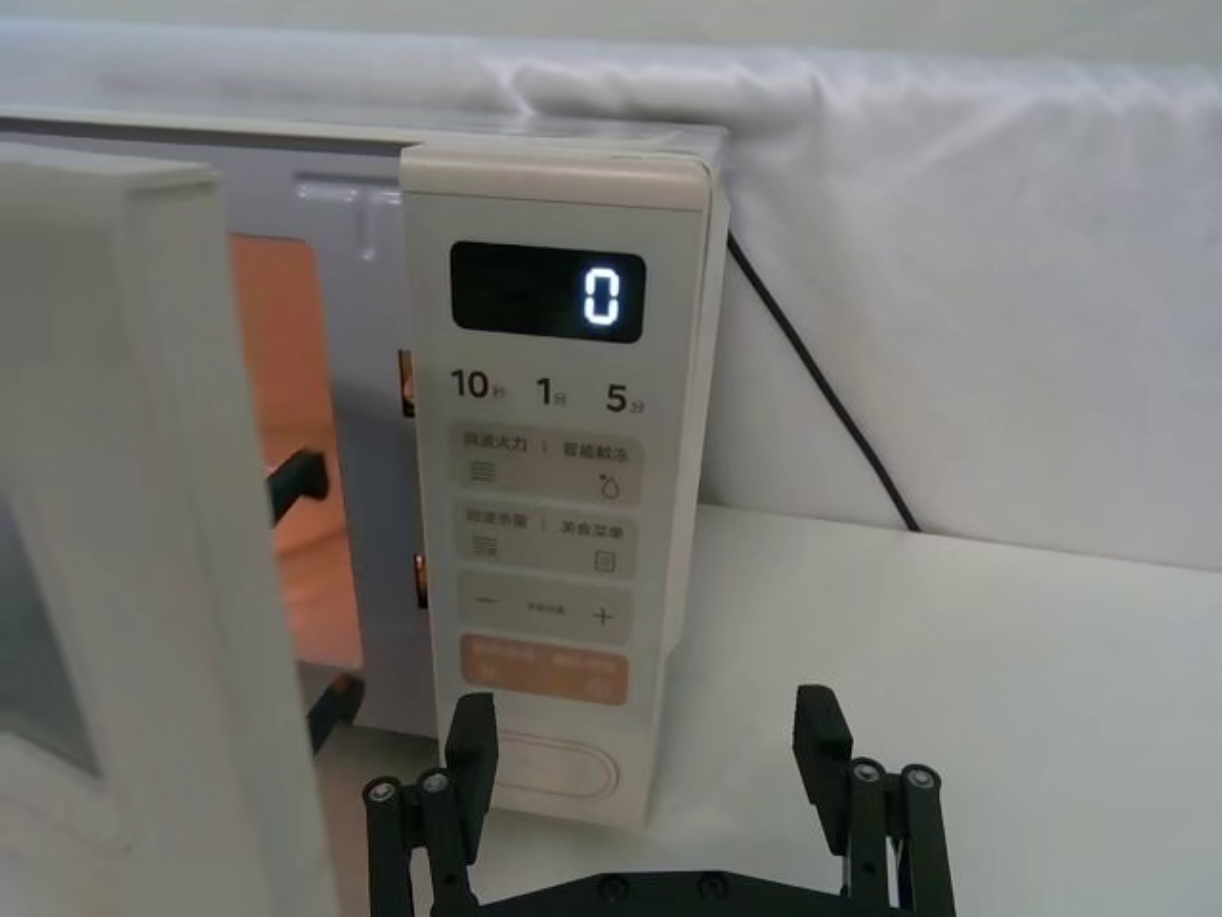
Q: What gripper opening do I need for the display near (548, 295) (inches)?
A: That'd be about 0.9in.
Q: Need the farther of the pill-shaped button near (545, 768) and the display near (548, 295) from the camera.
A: The pill-shaped button is the more distant one.
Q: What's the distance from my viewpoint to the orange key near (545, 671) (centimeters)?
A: That's 26.7cm.
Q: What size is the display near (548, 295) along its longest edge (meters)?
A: 0.054m end to end.
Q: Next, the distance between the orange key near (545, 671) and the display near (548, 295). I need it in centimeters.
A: Around 13.4cm.
